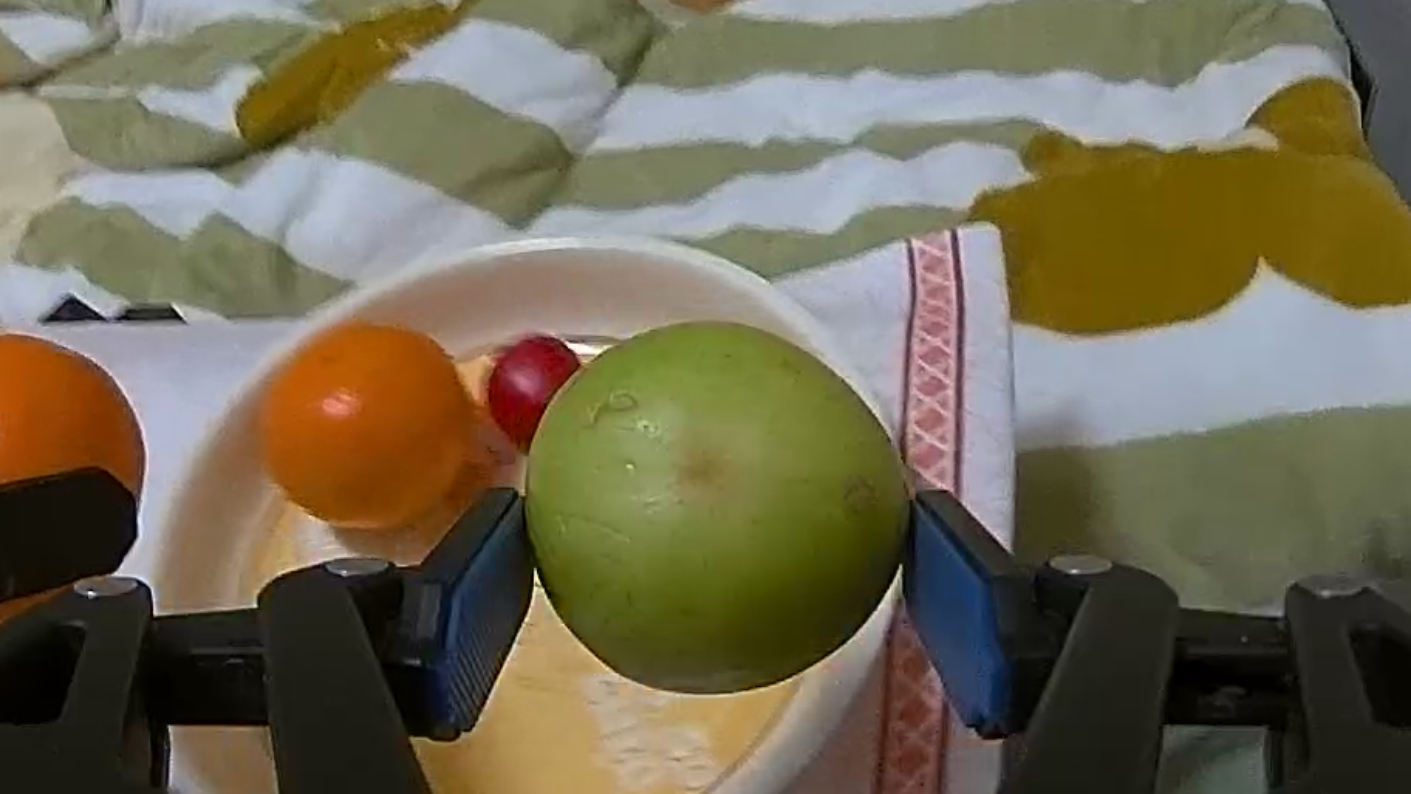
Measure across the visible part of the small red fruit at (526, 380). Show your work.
Real size: about 2.9 cm
Endpoints: (498, 425), (554, 337)
Apparent size = sqrt((554 - 498)^2 + (425 - 337)^2) = 104 px
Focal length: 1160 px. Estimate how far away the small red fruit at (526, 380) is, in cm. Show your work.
Distance = focal length * real size / apparent size = 1160 * 2.9 / 104 = 32.3 cm
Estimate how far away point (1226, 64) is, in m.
0.666
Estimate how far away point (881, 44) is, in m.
0.763
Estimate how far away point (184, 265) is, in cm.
64.4
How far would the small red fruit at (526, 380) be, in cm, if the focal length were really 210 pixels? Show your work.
Distance = focal length * real size / apparent size = 210 * 2.9 / 104 = 5.9 cm
